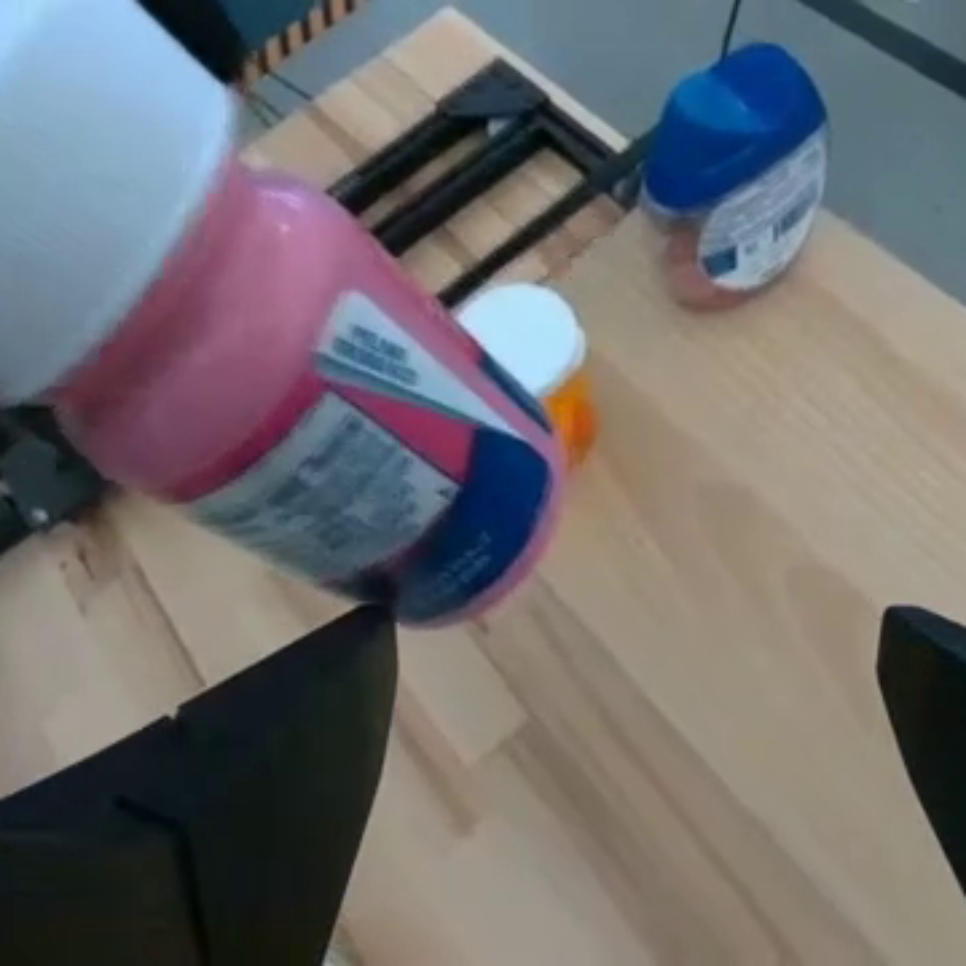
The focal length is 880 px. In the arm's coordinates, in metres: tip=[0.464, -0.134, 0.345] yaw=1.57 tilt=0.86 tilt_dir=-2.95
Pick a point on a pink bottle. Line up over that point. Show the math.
Pink bottle: at (291, 403)
Spot straight below the gripper: (733, 824)
Gap right in the picture: about -0.027 m
Gap up in the picture: about 0.010 m
Picture right, in the arm's axes = (cos(yaw), sin(yaw)) = (cos(1.57), sin(1.57)) = (0.001, 1.000)
Picture up, in the arm's axes = (-sin(yaw), cos(yaw)) = (-1.000, 0.001)
Move = gap right * picture right + gap up * picture up = -0.027 * (0.001, 1.000) + 0.010 * (-1.000, 0.001) = (-0.010, -0.027) m
New position = tip + move = (0.464, -0.134) + (-0.010, -0.027) = (0.454, -0.161) m
Distance to move = sqrt((-0.010)^2 + (-0.027)^2) = 0.029 m
Already lined up (within 0.02 m)? 0.029 >= 0.02, so no
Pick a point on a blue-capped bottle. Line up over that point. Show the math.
Blue-capped bottle: at (733, 173)
Spot straight below the gripper: (733, 824)
Gap right in the picture: about 0.022 m
Gap up in the picture: about 0.197 m
Picture right, in the arm's axes = (cos(yaw), sin(yaw)) = (cos(1.57), sin(1.57)) = (0.001, 1.000)
Picture up, in the arm's axes = (-sin(yaw), cos(yaw)) = (-1.000, 0.001)
Move = gap right * picture right + gap up * picture up = 0.022 * (0.001, 1.000) + 0.197 * (-1.000, 0.001) = (-0.197, 0.022) m
New position = tip + move = (0.464, -0.134) + (-0.197, 0.022) = (0.267, -0.112) m
Distance to move = sqrt((-0.197)^2 + 0.022^2) = 0.198 m
Already lined up (within 0.02 m)? 0.198 >= 0.02, so no
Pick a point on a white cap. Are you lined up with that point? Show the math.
White cap: at (532, 355)
Spot straight below the gripper: (733, 824)
Gap right in the picture: about -0.050 m
Gap up in the picture: about 0.139 m
Picture right, in the arm's axes = (cos(yaw), sin(yaw)) = (cos(1.57), sin(1.57)) = (0.001, 1.000)
Picture up, in the arm's axes = (-sin(yaw), cos(yaw)) = (-1.000, 0.001)
Move = gap right * picture right + gap up * picture up = -0.050 * (0.001, 1.000) + 0.139 * (-1.000, 0.001) = (-0.139, -0.050) m
New position = tip + move = (0.464, -0.134) + (-0.139, -0.050) = (0.325, -0.184) m
Distance to move = sqrt((-0.139)^2 + (-0.050)^2) = 0.148 m
Lined up (within 0.02 m)? 0.148 >= 0.02, so no
